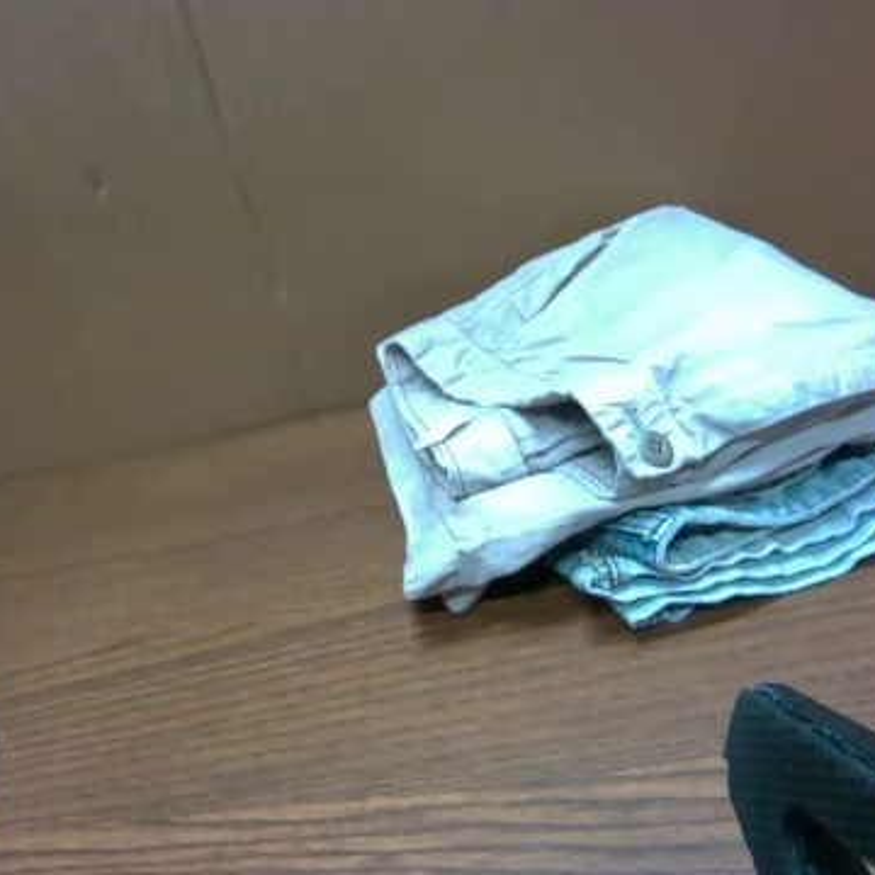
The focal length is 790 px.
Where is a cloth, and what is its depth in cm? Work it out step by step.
Position in the image: (681, 557)
Edges: (770, 486), (800, 586)
Size in the image = √((800 − 770)² + (586 − 486)²) = 104 px
Real size ≈ 4.5 cm
Depth = focal length × real size ÷ size in the image = 790 × 4.5 ÷ 104 = 34.2 cm
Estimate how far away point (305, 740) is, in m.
0.341
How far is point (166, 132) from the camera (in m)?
0.537
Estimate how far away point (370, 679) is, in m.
0.364
